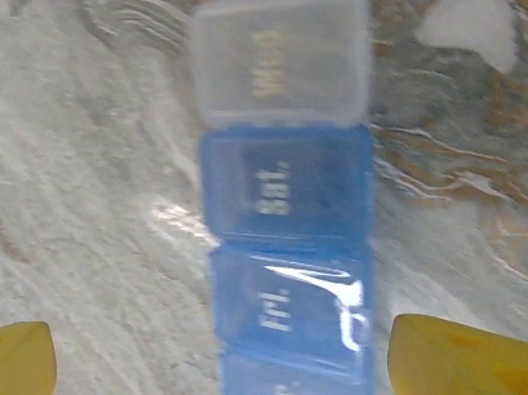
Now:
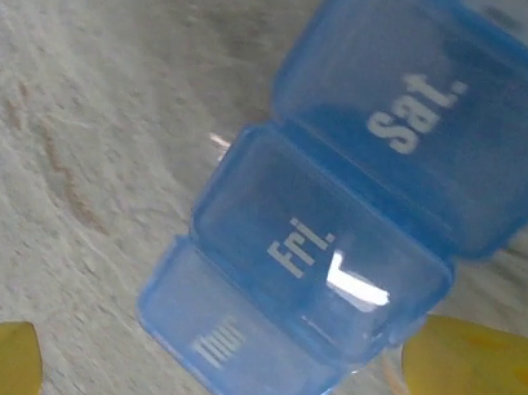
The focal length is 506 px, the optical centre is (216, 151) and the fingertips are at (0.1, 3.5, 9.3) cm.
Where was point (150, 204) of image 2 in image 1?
[56, 235]
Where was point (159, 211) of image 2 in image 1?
[63, 238]
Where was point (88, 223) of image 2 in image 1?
[15, 257]
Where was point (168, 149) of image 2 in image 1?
[64, 192]
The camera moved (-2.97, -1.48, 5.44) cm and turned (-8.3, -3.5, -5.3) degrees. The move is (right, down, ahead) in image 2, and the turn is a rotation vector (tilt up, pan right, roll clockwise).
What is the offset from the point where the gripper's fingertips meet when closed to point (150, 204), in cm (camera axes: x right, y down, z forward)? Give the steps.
Same point in image 1: (56, 235)
Lens distortion: small
Without the rotation = (56, 235) rotated by (8.3, 3.5, 5.3) degrees = (87, 147)
Parallax in x = 87 − 150 = -63 px
Pixels from centre = 87 − 216 = -129 px
Depth = (focal length × move right − pixels from centre × move ahead) / parallax = (506 × (-2.97) − (-129) × 5.44) / (-63) = (-1502.82 − (-701.76)) / (-63) = -801.06 / (-63) = 12.7 cm
Right of the camera = (x − centre x) × depth / focal length = (150 − 216) × 12.7 / 506 = -1.7 cm
Down from the camera = (y − centre y) × depth / focal length = (204 − 151) × 12.7 / 506 = 1.3 cm
Offset = (right, down, depth) − fingertips = (-1.7, 1.3, 12.7) − (0.1, 3.5, 9.3) = (-1.8, -2.2, 3.4) cm
Between the fingers? no
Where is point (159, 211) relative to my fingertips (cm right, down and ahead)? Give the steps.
Same point in image 1: (63, 238)
Lens distortion: small
Without the rotation = (63, 238) rotated by (8.3, 3.5, 5.3) degrees = (94, 151)
Parallax in x = 94 − 159 = -65 px
Pixels from centre = 94 − 216 = -122 px
Depth = (focal length × move right − pixels from centre × move ahead) / parallax = (506 × (-2.97) − (-122) × 5.44) / (-65) = (-1502.82 − (-663.68)) / (-65) = -839.14 / (-65) = 12.9 cm
Right of the camera = (x − centre x) × depth / focal length = (159 − 216) × 12.9 / 506 = -1.5 cm
Down from the camera = (y − centre y) × depth / focal length = (211 − 151) × 12.9 / 506 = 1.5 cm
Offset = (right, down, depth) − fingertips = (-1.5, 1.5, 12.9) − (0.1, 3.5, 9.3) = (-1.6, -2.0, 3.6) cm
Between the fingers? no
